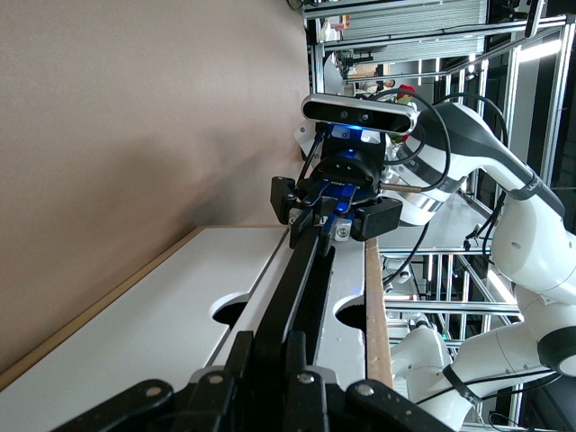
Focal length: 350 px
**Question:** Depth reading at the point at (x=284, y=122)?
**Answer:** Somewhere near 91.7 cm.

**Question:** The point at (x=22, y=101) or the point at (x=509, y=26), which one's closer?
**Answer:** I'd say the point at (x=22, y=101).

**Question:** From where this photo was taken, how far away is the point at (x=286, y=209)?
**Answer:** Approximately 33.6 cm.

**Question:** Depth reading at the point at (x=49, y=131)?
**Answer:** That's 22.1 cm.

